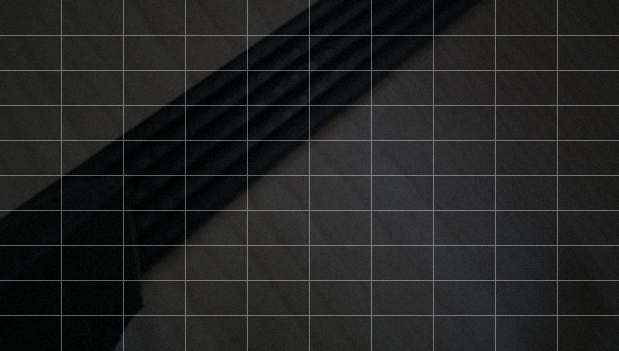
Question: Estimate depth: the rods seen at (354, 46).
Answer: around 0.129 meters

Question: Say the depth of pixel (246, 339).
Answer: around 0.114 meters

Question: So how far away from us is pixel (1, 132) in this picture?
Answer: around 0.132 meters

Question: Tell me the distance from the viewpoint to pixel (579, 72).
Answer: around 0.127 meters

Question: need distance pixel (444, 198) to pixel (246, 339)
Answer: around 0.051 meters

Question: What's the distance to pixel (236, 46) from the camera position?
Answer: around 0.135 meters

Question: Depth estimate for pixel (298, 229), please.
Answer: around 0.120 meters

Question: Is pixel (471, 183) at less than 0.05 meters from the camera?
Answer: nope

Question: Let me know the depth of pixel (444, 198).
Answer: around 0.120 meters

